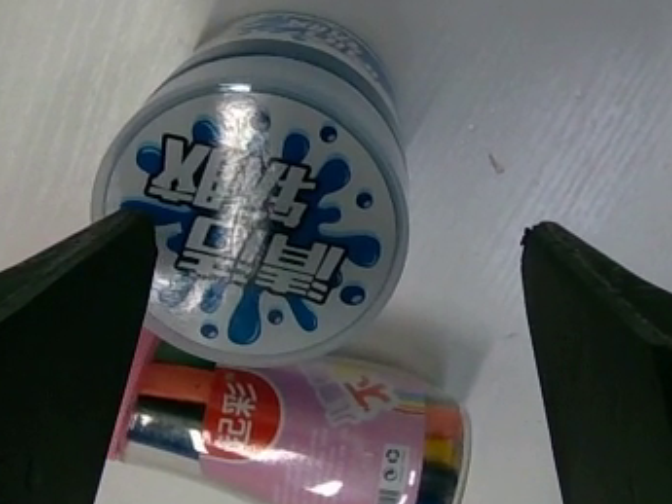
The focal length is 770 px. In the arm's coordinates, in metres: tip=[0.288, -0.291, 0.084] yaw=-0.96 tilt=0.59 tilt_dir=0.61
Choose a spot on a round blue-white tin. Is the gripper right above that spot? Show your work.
Round blue-white tin: at (261, 164)
Spot straight below the gripper: (333, 230)
Gap right in the picture ≈ -0.013 m
Gap up in the picture ≈ 0.013 m
Picture right, in the arm's axes = (cos(yaw), sin(yaw)) = (cos(-0.96), sin(-0.96)) = (0.574, -0.819)
Picture up, in the arm's axes = (-sin(yaw), cos(yaw)) = (0.819, 0.574)
Move = gap right * picture right + gap up * picture up = -0.013 * (0.574, -0.819) + 0.013 * (0.819, 0.574) = (0.003, 0.018) m
Goal = tip + move = (0.288, -0.291) + (0.003, 0.018) = (0.291, -0.273) m
Length of the move = sqrt(0.003^2 + 0.018^2) = 0.018 m
Lined up (within 0.02 m)? 0.018 < 0.02, so yes
